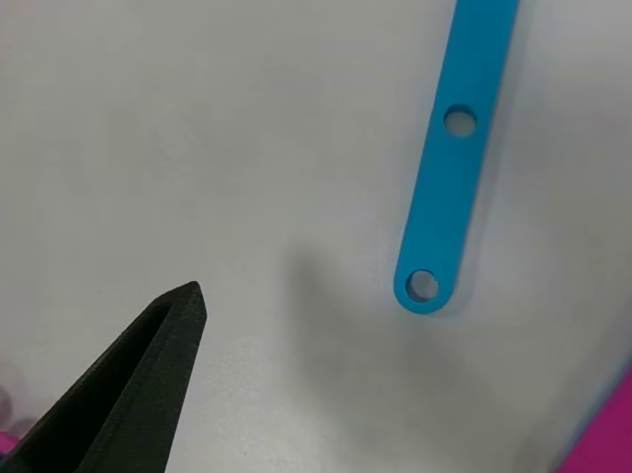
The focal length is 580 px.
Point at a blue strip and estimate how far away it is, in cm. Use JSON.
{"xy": [478, 33], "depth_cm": 17.3}
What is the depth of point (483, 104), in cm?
17.3
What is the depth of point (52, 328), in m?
0.18
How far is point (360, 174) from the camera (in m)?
0.18
